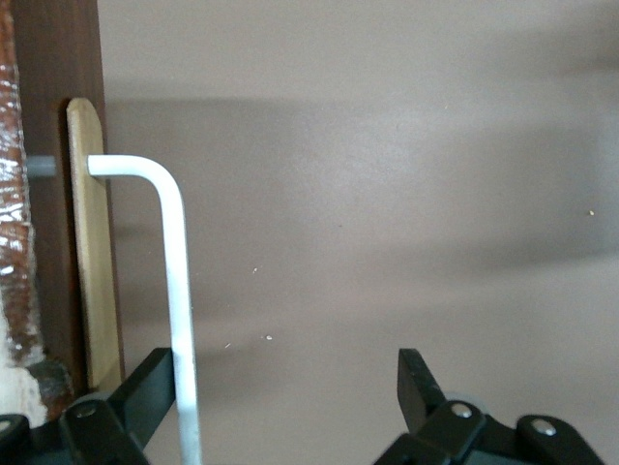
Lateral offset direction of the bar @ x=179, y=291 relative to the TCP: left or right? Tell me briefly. For the bar @ x=179, y=291, it's left.
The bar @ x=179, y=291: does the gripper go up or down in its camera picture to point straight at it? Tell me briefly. Up, in the camera frame.
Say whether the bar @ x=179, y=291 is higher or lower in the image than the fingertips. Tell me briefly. In the image, the bar @ x=179, y=291 appears higher than the fingertips.
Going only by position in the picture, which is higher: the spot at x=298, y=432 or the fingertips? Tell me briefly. The fingertips are higher in the picture.
